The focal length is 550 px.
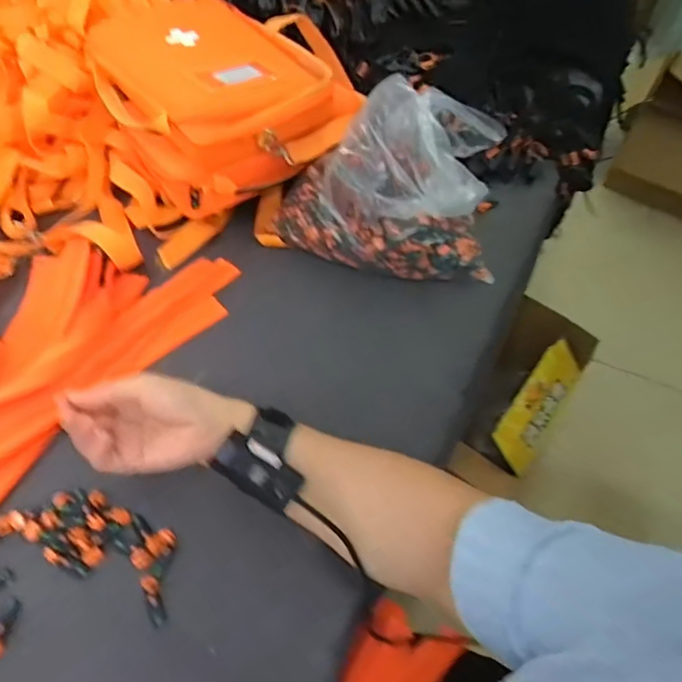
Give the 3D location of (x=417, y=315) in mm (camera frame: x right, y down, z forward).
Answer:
(93, -31, 664)

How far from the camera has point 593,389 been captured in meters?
1.33

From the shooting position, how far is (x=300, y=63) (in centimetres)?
60.8

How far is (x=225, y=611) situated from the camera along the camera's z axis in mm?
439

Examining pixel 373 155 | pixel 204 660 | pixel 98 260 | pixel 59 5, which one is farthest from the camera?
pixel 59 5

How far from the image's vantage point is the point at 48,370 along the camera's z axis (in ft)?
1.75

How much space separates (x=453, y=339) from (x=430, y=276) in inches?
3.39

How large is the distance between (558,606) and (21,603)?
399 mm

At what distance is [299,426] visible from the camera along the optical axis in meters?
0.45

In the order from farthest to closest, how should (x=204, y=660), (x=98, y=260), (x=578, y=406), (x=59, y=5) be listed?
1. (x=578, y=406)
2. (x=59, y=5)
3. (x=98, y=260)
4. (x=204, y=660)

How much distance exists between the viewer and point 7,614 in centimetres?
42.4

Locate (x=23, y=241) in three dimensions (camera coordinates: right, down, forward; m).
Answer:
(-0.370, -0.116, 0.635)

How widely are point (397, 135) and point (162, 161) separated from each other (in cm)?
26.6

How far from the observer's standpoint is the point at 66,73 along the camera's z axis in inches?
25.23

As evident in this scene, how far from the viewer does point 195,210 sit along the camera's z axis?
0.63 meters

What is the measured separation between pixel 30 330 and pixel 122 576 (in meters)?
0.27

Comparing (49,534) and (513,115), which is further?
(513,115)

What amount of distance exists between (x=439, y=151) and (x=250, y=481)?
0.33m

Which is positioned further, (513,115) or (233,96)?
(513,115)

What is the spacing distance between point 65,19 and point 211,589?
71.4 cm

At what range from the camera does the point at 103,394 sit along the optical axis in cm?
43.5

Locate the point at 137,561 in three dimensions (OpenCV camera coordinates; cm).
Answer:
(-16.7, 18.1, 44.9)

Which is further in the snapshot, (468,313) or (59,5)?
(59,5)
